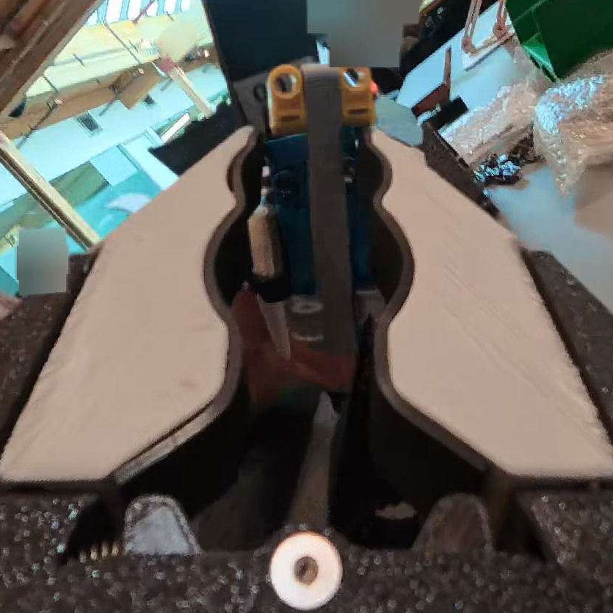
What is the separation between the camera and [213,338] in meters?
0.08

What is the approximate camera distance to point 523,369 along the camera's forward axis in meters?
0.08

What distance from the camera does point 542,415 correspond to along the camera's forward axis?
7.2 cm

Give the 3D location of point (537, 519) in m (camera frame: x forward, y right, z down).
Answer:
(0.064, 0.023, 0.020)

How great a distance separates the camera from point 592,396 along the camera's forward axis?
0.244ft

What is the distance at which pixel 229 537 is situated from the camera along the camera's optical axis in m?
0.33

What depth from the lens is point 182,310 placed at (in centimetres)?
8.5

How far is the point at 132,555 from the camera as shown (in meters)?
0.06

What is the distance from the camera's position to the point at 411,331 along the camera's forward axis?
0.269 feet

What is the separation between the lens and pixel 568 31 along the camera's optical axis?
41.9 cm
